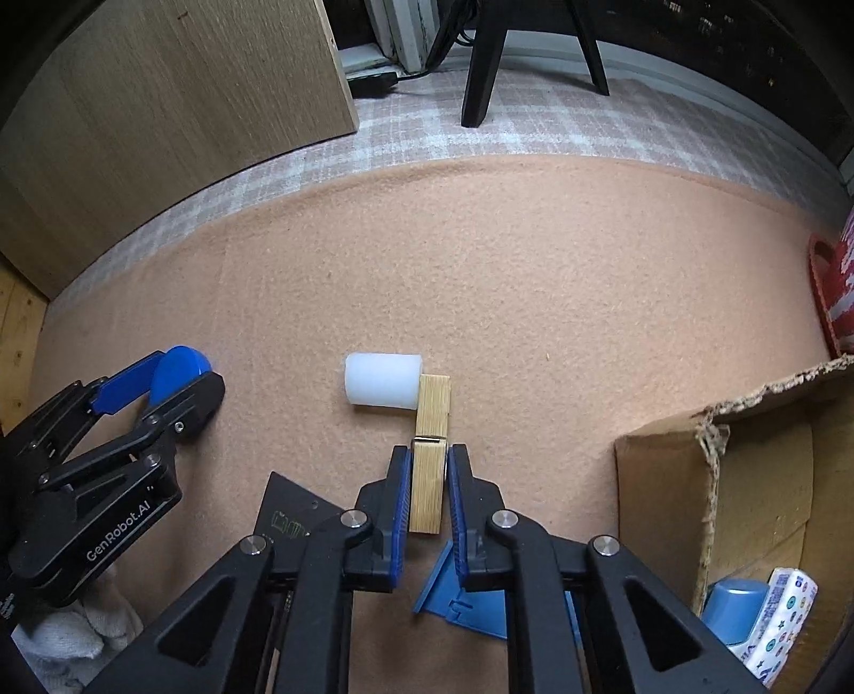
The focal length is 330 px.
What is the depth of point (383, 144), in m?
0.17
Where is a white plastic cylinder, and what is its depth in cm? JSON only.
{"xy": [374, 379], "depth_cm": 12.2}
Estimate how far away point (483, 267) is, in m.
0.14
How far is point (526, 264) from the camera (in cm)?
13.9
